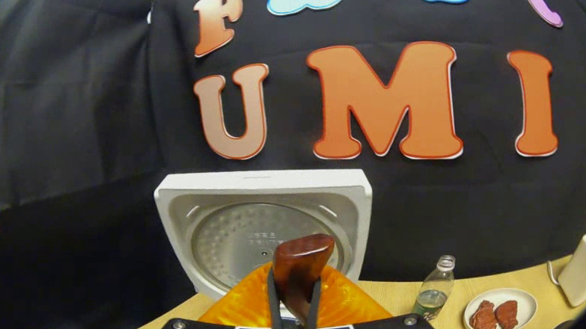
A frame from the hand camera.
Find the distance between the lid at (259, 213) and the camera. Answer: roughly 23.3 centimetres
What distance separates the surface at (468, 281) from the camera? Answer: roughly 43.8 centimetres
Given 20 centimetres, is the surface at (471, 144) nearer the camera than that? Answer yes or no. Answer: no
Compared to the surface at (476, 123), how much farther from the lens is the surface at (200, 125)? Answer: roughly 31.9 centimetres
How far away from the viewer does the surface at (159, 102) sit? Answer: roughly 77.1 centimetres
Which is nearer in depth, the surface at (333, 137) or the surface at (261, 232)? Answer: the surface at (261, 232)
